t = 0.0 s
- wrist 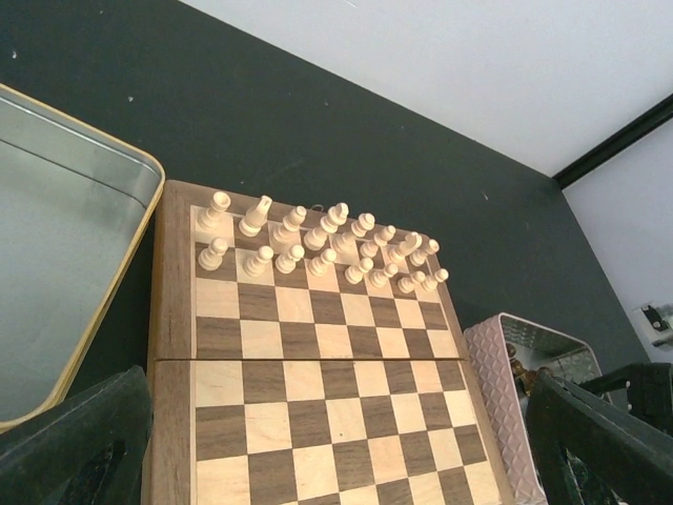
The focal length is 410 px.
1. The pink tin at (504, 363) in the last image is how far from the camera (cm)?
I'd say 39.9 centimeters.
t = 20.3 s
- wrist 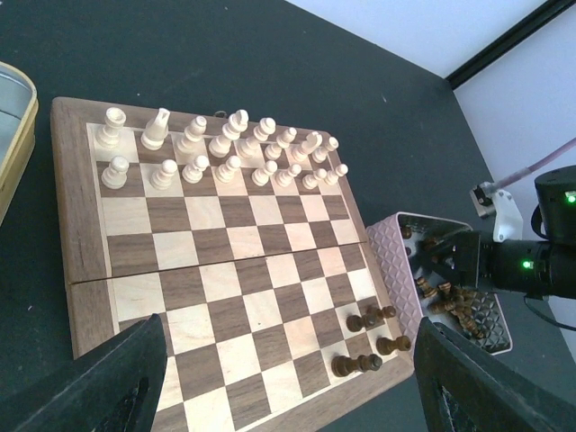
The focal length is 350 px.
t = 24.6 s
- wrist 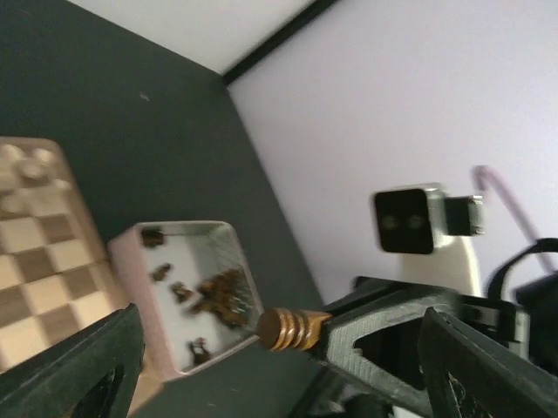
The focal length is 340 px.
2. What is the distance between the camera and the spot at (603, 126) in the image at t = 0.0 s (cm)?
I'd estimate 78.5 centimeters.
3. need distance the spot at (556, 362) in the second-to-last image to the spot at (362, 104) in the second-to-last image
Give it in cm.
About 54.5 centimeters.
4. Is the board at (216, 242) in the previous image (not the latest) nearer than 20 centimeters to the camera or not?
No
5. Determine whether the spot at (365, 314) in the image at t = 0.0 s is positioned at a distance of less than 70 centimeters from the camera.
Yes
